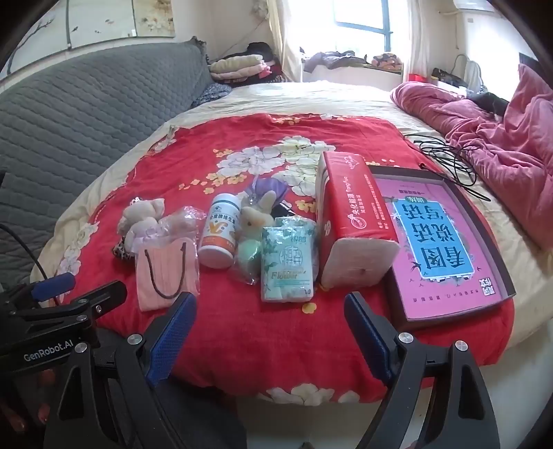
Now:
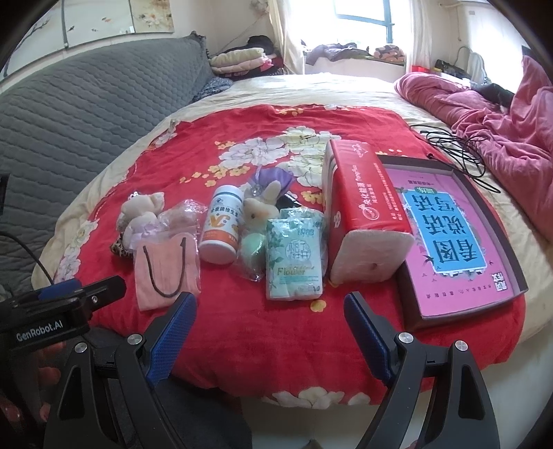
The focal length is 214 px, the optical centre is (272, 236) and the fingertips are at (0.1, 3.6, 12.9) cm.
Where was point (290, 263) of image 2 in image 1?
[284, 267]
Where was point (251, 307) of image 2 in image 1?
[246, 308]
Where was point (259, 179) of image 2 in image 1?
[255, 188]
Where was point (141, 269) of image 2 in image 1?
[142, 272]
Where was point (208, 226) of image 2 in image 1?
[207, 232]
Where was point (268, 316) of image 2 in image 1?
[262, 317]
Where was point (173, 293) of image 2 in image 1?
[173, 294]
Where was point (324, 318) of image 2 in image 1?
[315, 319]
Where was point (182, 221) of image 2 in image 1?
[182, 227]
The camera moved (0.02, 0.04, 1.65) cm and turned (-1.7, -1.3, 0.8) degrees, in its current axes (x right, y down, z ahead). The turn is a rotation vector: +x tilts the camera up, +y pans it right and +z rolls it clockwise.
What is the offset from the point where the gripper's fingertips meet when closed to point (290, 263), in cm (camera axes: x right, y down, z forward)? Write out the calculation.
In image 1: (284, 267)
Lens distortion: small
Corrected for the turn = (284, 267) rotated by (1.7, 1.3, -0.8) degrees = (289, 260)
Disparity in y = 260 − 263 = -3 px, too small to triangulate
Depth by eye ≈ 19.7 cm
Right of the camera = (x − centre x) × depth ÷ focal length = (290 − 272) × 19.7 ÷ 214 = 1.7 cm
Down from the camera = (y − centre y) × depth ÷ focal length = (263 − 236) × 19.7 ÷ 214 = 2.5 cm
From the fingertips = (right, down, depth) − fingertips = (1.7, 2.5, 19.7) − (0.1, 3.6, 12.9) = (1.6, -1.1, 6.8) cm
Would the fingertips close on that exact spot? no
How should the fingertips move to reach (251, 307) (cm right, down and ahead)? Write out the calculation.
In image 1: (246, 308)
Lens distortion: small
Corrected for the turn = (246, 308) rotated by (1.7, 1.3, -0.8) degrees = (252, 301)
Disparity in y = 301 − 307 = -6 px, too small to triangulate
Depth by eye ≈ 20.8 cm
Right of the camera ≈ -2.1 cm
Down from the camera ≈ 7.2 cm
From the fingertips = (right, down, depth) − fingertips = (-2.1, 7.2, 20.8) − (0.1, 3.6, 12.9) = (-2.2, 3.6, 7.9) cm
Would the fingertips close on that exact spot? no
